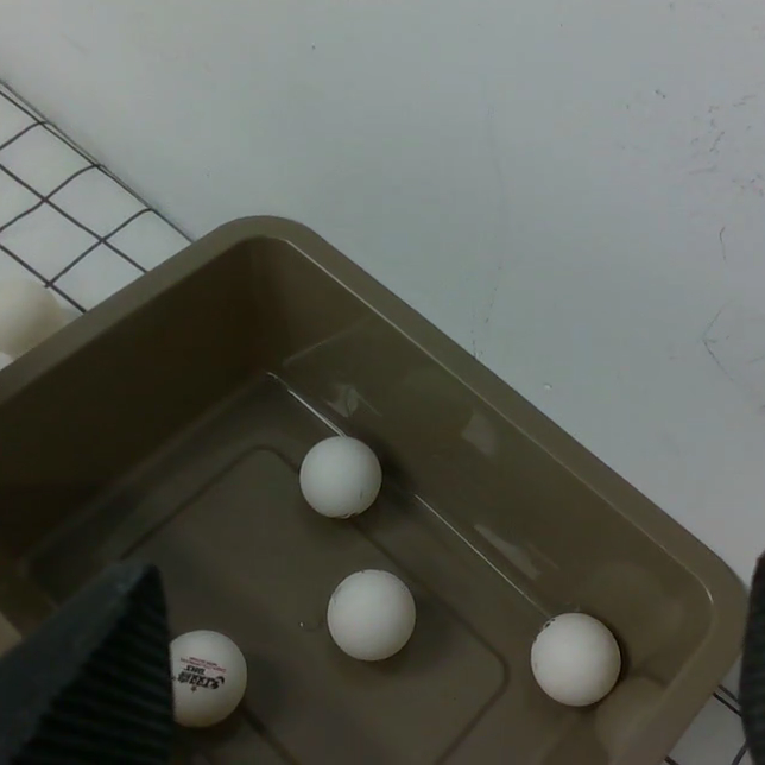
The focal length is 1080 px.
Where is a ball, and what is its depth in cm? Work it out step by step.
Location: (340, 466)
Opposite edges: (299, 476), (380, 476)
Apparent size = 380 − 299 = 81 px
Real size ≈ 4.0 cm
Depth = focal length × real size ÷ apparent size = 1080 × 4.0 ÷ 81 = 53.3 cm
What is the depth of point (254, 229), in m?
0.529
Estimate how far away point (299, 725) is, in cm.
48.7
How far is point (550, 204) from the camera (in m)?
0.402
